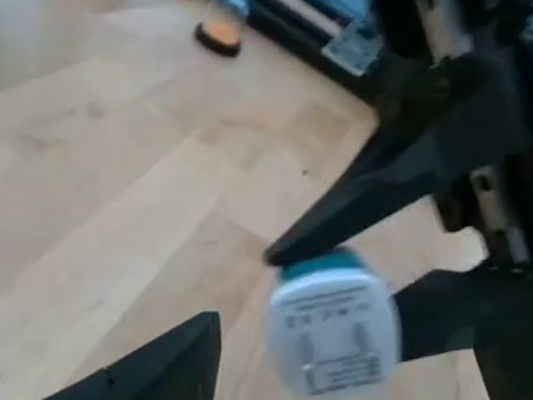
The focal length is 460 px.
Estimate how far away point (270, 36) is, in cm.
49.1
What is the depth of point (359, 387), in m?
0.108
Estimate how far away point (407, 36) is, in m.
0.165
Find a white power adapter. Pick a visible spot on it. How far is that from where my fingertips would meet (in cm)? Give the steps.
Where the fingertips would meet: pixel (347, 327), depth: about 11.0 cm
White power adapter: pixel (334, 337), depth: about 10.6 cm
Ahead = object depth - fingertip depth = 10.6 - 11.0 = -0.4 cm
Right of the fingertips: about -0.3 cm
Down from the fingertips: about 0.2 cm
Straight-line distance = sqrt(ahead^2 + right^2 + down^2) = sqrt((-0.4)^2 + (-0.3)^2 + 0.2^2) = 0.5 cm
